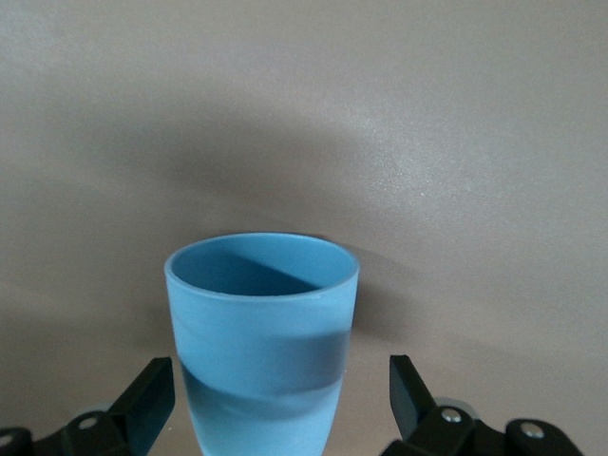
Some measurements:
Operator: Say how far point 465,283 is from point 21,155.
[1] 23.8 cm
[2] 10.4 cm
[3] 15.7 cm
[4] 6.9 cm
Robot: 1
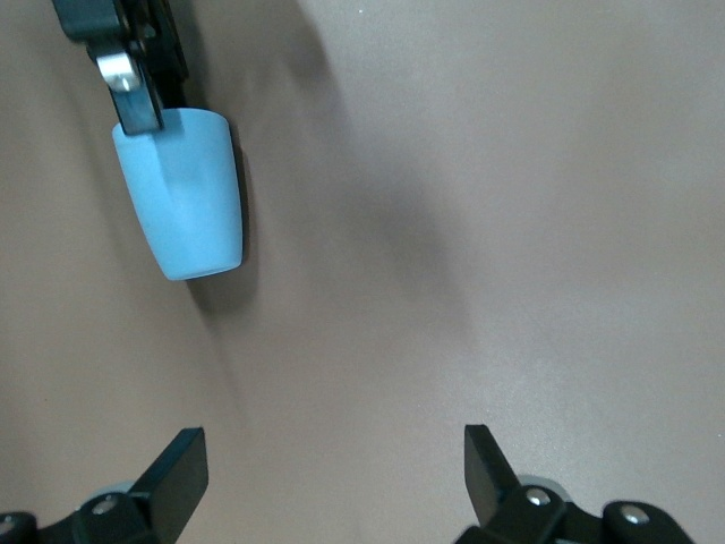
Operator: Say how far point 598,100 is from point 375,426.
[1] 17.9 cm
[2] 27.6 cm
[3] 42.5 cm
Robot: 2
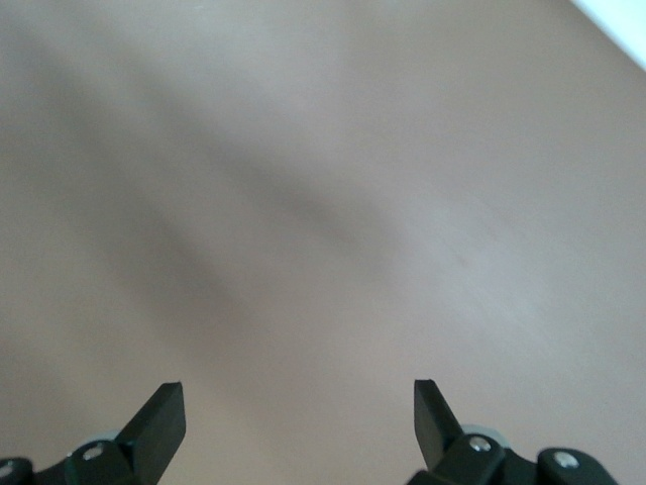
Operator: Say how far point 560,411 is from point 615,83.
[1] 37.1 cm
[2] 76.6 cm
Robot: 1
